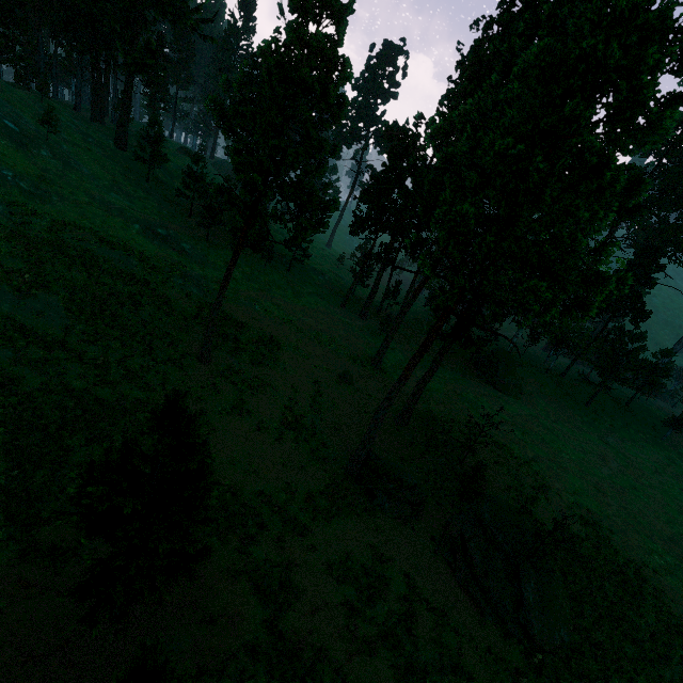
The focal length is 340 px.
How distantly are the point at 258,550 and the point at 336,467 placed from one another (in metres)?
8.43

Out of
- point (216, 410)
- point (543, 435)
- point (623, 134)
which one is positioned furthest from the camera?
point (543, 435)

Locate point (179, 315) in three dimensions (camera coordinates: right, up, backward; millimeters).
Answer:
(-13648, 2207, -28828)

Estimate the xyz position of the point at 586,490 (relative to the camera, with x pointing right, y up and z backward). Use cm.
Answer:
(2423, -1473, -3378)

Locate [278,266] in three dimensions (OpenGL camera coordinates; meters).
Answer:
(-9.58, 11.35, -51.50)

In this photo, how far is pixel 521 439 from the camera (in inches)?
1512

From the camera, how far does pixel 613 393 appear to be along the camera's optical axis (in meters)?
62.2

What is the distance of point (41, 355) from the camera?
61.9 ft

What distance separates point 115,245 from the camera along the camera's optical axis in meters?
30.8

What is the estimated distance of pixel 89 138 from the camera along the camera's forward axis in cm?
4794

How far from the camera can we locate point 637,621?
21.5 m

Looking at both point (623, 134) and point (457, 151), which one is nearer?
point (623, 134)

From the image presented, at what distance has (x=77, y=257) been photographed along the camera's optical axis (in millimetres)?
26953

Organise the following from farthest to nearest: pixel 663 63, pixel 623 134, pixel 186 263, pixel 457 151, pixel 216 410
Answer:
1. pixel 186 263
2. pixel 216 410
3. pixel 457 151
4. pixel 623 134
5. pixel 663 63

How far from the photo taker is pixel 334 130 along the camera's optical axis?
71625mm

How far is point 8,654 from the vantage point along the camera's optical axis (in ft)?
32.8

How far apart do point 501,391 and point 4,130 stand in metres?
64.7

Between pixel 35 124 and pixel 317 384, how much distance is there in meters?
45.1

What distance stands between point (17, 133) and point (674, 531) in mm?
75355

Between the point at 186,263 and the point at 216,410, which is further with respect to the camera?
the point at 186,263

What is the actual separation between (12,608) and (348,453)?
60.2ft

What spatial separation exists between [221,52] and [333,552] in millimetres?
97110

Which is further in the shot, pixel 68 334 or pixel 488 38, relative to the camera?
pixel 488 38
